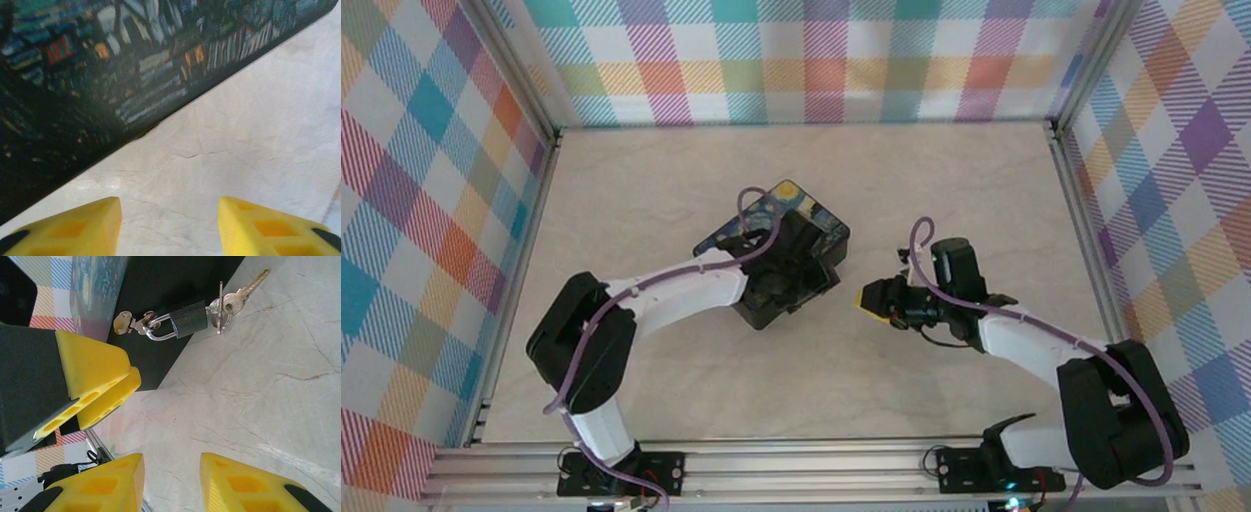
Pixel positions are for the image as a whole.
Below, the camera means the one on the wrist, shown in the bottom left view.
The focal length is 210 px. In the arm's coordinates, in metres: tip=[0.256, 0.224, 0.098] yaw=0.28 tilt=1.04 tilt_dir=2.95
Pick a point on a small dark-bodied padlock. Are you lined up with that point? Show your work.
Small dark-bodied padlock: pixel (189, 320)
Going straight down, the gripper lands at: (280, 431)
Error right in the picture ≈ -0.050 m
Error up in the picture ≈ 0.079 m
Picture right, in the arm's axes = (cos(yaw), sin(yaw)) = (cos(0.28), sin(0.28)) = (0.961, 0.276)
Picture up, in the arm's axes = (-sin(yaw), cos(yaw)) = (-0.276, 0.961)
Move = error right × picture right + error up × picture up = -0.050 × (0.961, 0.276) + 0.079 × (-0.276, 0.961) = (-0.070, 0.062) m
Target = tip + move = (0.256, 0.224) + (-0.070, 0.062) = (0.186, 0.286) m
Length of the move = √((-0.070)² + 0.062²) = 0.094 m
Lined up (within 0.02 m)? 0.094 ≥ 0.02, so no
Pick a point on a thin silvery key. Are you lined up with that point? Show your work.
Thin silvery key: pixel (250, 287)
Going straight down, the gripper lands at: (280, 431)
Error right in the picture ≈ -0.022 m
Error up in the picture ≈ 0.101 m
Picture right, in the arm's axes = (cos(yaw), sin(yaw)) = (cos(0.28), sin(0.28)) = (0.961, 0.276)
Picture up, in the arm's axes = (-sin(yaw), cos(yaw)) = (-0.276, 0.961)
Move = error right × picture right + error up × picture up = -0.022 × (0.961, 0.276) + 0.101 × (-0.276, 0.961) = (-0.049, 0.091) m
Target = tip + move = (0.256, 0.224) + (-0.049, 0.091) = (0.207, 0.315) m
Length of the move = √((-0.049)² + 0.091²) = 0.103 m
Lined up (within 0.02 m)? 0.103 ≥ 0.02, so no
